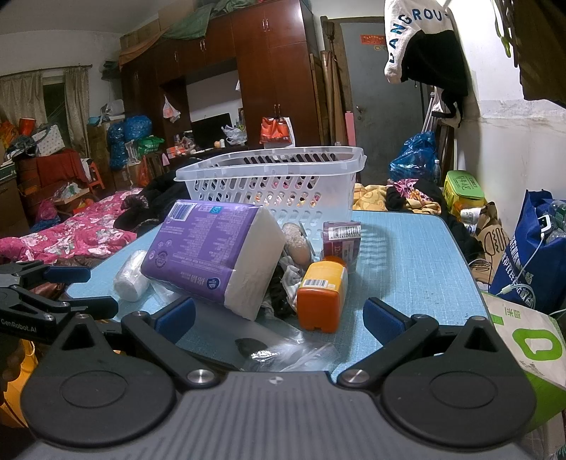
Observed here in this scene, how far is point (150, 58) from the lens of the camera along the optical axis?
250.8 centimetres

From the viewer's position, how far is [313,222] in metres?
0.355

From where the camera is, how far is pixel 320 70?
91.74 inches

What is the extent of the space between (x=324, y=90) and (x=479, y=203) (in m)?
2.085

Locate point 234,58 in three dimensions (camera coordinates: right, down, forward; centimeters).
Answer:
(-49.1, -188.4, 230.1)

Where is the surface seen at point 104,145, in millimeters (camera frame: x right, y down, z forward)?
(-2371, -1224, 2823)

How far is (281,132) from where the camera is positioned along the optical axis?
7.993ft

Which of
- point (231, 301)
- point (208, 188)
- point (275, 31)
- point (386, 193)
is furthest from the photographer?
point (275, 31)

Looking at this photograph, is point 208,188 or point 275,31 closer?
point 208,188

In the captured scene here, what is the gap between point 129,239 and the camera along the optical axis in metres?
1.128

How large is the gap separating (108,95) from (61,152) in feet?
4.448

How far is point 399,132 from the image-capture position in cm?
238.3

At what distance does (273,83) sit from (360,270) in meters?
2.531

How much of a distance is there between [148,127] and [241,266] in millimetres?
3344

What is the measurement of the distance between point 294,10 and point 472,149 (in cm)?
213.1

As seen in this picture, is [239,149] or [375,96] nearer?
[375,96]

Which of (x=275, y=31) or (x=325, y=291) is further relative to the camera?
(x=275, y=31)

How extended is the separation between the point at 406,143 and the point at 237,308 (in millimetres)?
1806

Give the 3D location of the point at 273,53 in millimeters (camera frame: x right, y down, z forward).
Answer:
(-68, -1808, 2159)

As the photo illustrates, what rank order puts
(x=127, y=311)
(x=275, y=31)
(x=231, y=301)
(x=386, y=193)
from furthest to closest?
(x=275, y=31) → (x=386, y=193) → (x=127, y=311) → (x=231, y=301)

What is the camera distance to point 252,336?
0.717 feet

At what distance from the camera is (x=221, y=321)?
0.808 ft

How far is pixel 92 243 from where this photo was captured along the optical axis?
1.110m
